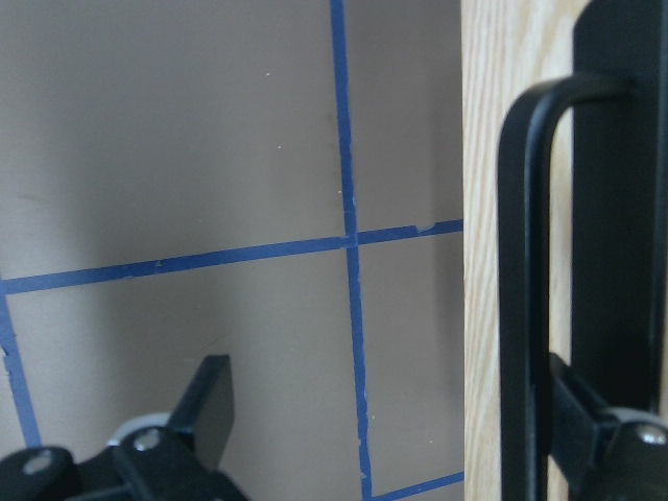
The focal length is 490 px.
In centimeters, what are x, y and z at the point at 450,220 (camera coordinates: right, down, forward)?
(8.5, -2.2, 38.7)

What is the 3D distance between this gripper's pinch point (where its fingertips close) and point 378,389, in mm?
257

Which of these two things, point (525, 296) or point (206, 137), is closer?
point (525, 296)

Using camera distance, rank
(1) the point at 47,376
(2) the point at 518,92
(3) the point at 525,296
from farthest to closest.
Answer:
(1) the point at 47,376, (2) the point at 518,92, (3) the point at 525,296

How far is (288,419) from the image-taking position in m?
0.386

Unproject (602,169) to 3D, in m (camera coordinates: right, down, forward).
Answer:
(0.073, -0.022, 0.136)

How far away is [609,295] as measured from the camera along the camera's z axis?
0.138m

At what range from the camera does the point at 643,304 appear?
127 mm

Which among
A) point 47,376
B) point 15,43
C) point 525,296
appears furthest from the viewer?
point 47,376

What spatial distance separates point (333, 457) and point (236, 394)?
10.4 cm

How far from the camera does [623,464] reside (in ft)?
0.300

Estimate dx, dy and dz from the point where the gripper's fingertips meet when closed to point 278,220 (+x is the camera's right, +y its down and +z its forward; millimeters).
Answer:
(-57, -59, 189)

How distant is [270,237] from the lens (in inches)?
13.76

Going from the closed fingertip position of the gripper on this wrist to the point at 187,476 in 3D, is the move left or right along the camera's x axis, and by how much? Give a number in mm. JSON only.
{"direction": "left", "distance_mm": 39}

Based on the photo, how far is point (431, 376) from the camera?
415mm

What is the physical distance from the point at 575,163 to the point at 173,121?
0.828ft

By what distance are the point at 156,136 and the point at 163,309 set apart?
0.118 metres

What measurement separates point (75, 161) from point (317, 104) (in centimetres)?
16.0

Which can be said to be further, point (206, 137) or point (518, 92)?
point (206, 137)

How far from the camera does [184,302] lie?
0.342 m

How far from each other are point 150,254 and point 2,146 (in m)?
0.106

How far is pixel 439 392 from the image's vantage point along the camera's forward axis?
422 millimetres

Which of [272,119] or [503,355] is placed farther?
[272,119]

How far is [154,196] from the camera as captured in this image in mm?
322

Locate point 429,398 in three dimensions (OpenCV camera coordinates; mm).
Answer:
(75, 128, 420)

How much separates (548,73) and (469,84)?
0.185ft

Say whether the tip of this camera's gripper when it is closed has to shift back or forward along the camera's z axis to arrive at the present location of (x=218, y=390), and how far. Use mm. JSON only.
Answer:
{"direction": "back", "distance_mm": 31}
